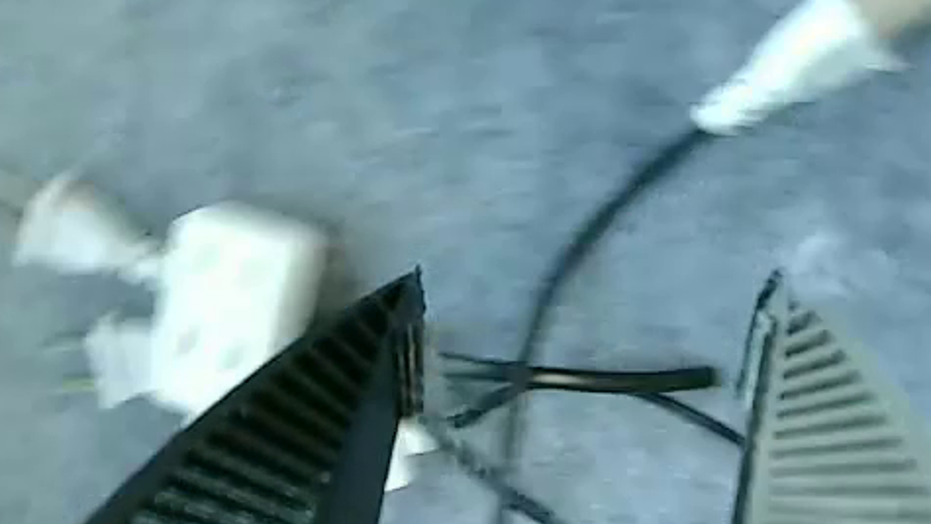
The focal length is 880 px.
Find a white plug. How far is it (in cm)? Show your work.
Position in the image: (833, 38)
Endpoints: (803, 1), (837, 87)
Apparent size = √((837 − 803)² + (87 − 1)²) = 92 px
Physical size ≈ 2.1 cm
Distance from the camera = focal length × physical size / apparent size = 880 × 2.1 / 92 = 20.1 cm
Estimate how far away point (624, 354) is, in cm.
23.3
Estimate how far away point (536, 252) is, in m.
0.222
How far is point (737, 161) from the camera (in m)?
0.208
